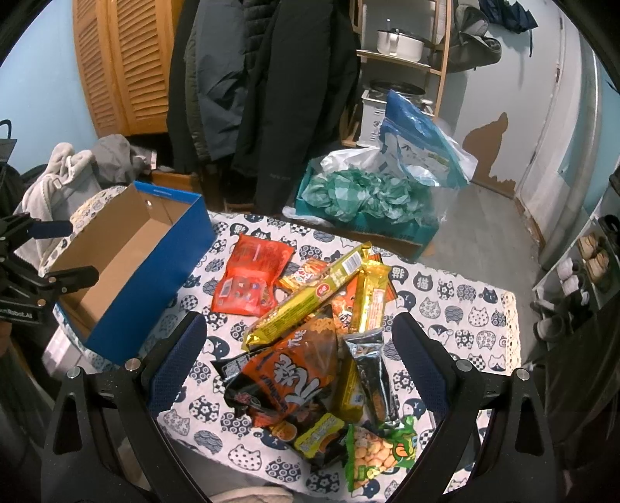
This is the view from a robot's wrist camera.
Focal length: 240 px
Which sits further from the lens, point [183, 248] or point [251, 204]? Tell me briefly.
point [251, 204]
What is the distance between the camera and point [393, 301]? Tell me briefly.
I'd say 0.377 m.
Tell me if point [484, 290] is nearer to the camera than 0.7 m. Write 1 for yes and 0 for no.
1
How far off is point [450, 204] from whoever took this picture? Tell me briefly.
It's roughly 0.395 m from the lens.
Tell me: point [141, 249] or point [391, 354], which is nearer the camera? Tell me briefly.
Point [391, 354] is the nearer one.
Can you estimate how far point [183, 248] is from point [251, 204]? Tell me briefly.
About 0.571 m apart.
